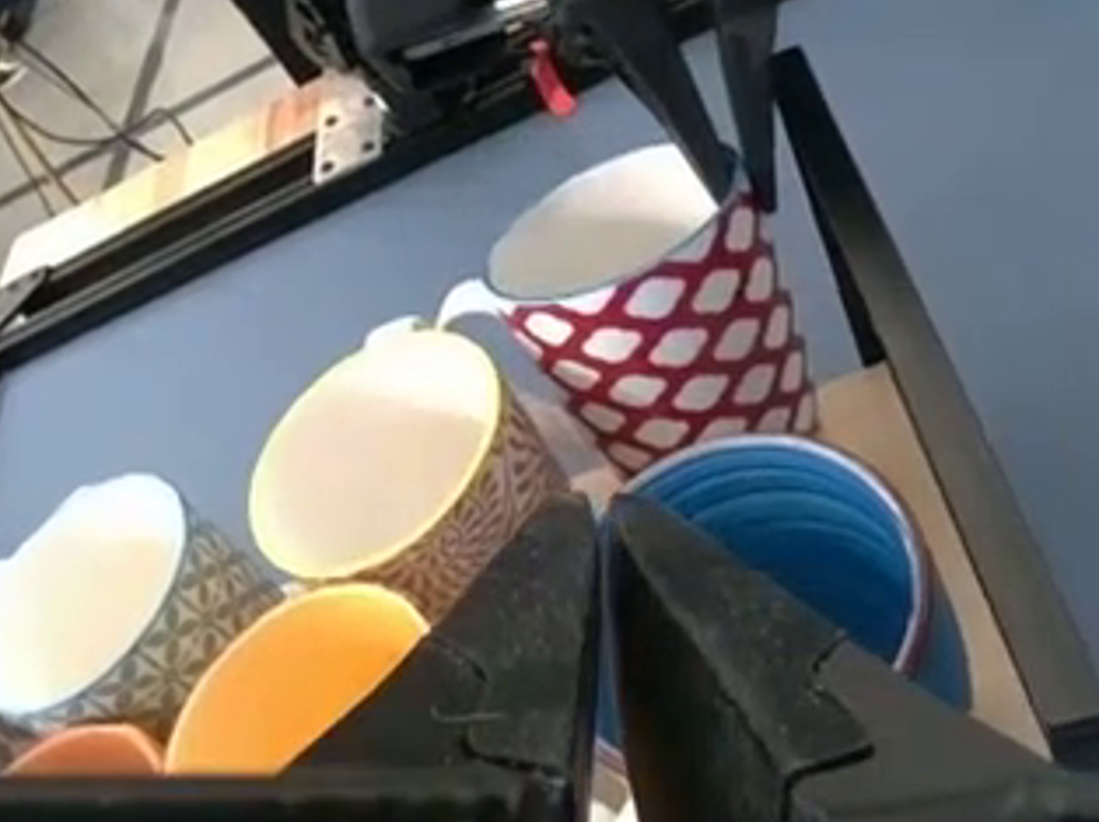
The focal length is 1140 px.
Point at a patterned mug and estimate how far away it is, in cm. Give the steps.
Position in the image: (638, 295)
Edge pixels: (582, 420), (756, 210)
Size in pixels = sqrt((756 - 582)^2 + (420 - 210)^2) = 273 px
Actual size ≈ 8.4 cm
Depth = focal length * actual size / size in pixels = 1140 * 8.4 / 273 = 35.1 cm
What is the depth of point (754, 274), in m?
0.339
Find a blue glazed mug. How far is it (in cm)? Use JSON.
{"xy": [792, 505], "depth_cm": 27.2}
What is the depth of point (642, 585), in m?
0.085
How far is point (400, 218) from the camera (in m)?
0.677
